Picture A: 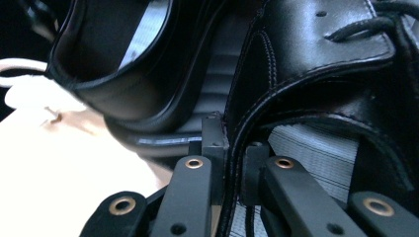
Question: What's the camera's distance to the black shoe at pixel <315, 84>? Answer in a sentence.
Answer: That's 8.1cm.

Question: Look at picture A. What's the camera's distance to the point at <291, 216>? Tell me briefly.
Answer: Estimated at 5.5cm.

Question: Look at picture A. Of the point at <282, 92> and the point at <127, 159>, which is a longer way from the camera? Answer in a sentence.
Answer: The point at <127, 159> is further.

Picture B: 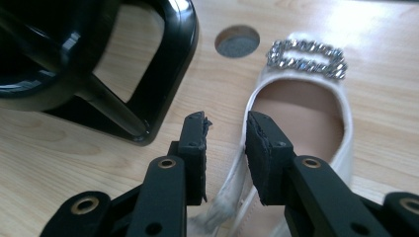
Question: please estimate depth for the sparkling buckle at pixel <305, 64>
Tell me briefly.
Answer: Roughly 15.4cm.

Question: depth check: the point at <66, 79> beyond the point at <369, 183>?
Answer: no

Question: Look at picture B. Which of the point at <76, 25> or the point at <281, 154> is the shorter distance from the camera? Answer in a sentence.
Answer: The point at <281, 154> is closer to the camera.

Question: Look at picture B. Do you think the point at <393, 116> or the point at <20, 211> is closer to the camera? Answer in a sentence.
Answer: The point at <393, 116> is nearer the lens.

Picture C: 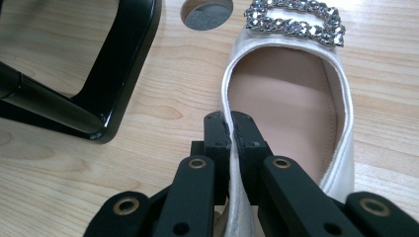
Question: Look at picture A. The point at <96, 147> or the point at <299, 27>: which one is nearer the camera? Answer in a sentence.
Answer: The point at <299, 27> is in front.

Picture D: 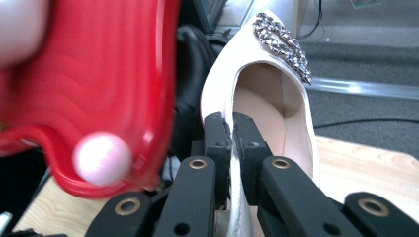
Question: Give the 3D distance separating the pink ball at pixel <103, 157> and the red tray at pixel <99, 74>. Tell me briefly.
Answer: Estimated: 9.3cm.

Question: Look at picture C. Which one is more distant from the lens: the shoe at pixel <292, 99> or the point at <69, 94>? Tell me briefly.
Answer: Looks like the point at <69, 94>.

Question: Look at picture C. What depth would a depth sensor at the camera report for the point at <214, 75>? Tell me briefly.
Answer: Maybe 17.3cm.

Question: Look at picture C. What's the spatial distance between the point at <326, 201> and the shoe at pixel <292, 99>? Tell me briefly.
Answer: Around 10.0cm, point to point.

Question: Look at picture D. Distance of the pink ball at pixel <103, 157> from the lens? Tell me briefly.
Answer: About 13.6cm.

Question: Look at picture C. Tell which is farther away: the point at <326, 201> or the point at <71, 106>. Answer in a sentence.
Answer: It would be the point at <71, 106>.

